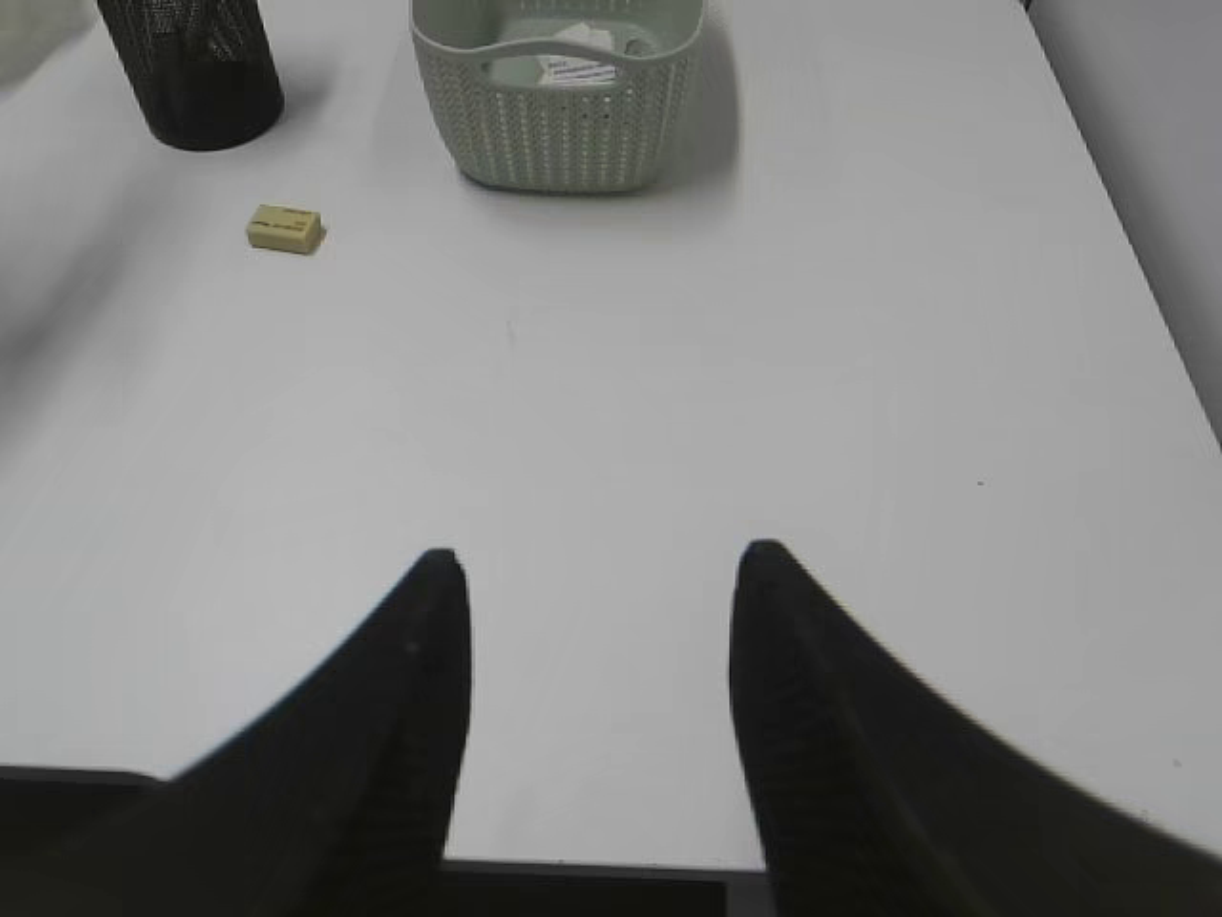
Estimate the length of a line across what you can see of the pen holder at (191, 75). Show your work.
Actual size ≈ 7.6 cm
Edges: (129, 84), (267, 45)
Apparent size = √((267 - 129)² + (84 - 45)²) = 143 px
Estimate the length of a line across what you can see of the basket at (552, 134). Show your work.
Actual size ≈ 13.5 cm
Edges: (428, 97), (692, 97)
Apparent size = 692 - 428 = 264 px
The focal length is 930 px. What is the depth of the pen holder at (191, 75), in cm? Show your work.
Distance = focal length × actual size / apparent size = 930 × 7.6 / 143 = 49.4 cm
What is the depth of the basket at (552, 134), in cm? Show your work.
Distance = focal length × actual size / apparent size = 930 × 13.5 / 264 = 47.6 cm
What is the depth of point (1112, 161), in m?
0.57
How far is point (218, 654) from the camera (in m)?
0.36
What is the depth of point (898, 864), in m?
0.06
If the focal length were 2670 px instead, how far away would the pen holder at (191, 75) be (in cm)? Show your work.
Distance = focal length × actual size / apparent size = 2670 × 7.6 / 143 = 141.9 cm
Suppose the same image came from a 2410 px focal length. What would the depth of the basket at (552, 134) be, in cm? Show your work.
Distance = focal length × actual size / apparent size = 2410 × 13.5 / 264 = 123.2 cm
